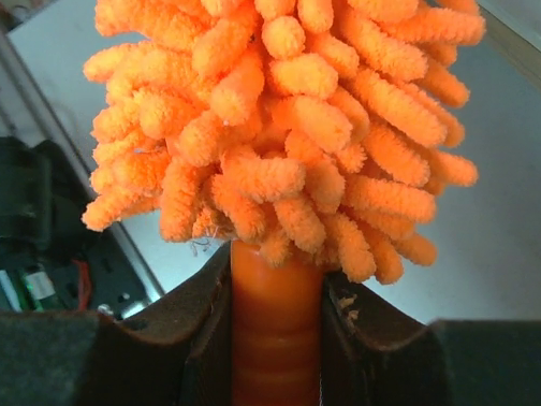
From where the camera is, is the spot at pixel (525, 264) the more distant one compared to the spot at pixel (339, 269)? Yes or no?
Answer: Yes
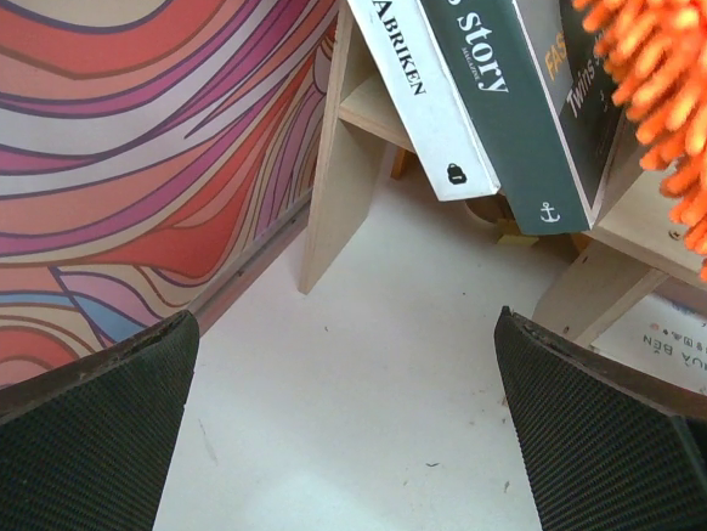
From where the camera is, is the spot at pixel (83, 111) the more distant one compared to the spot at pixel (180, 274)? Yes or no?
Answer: No
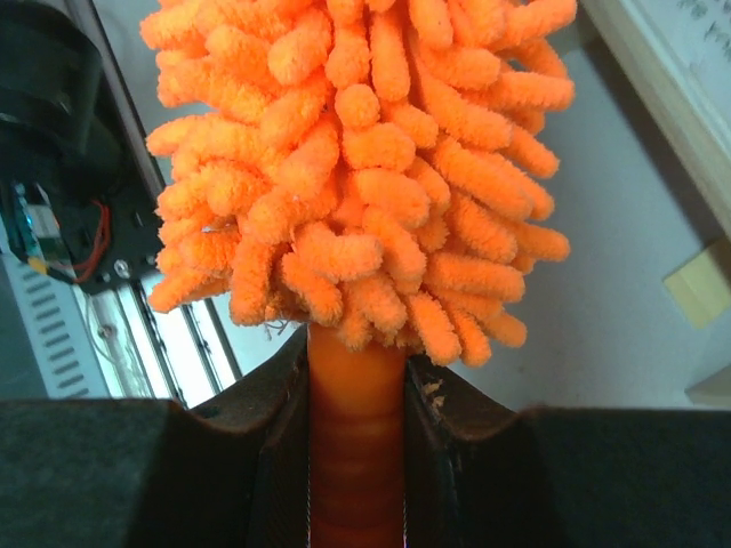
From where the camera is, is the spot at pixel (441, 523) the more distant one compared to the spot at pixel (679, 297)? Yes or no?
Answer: No
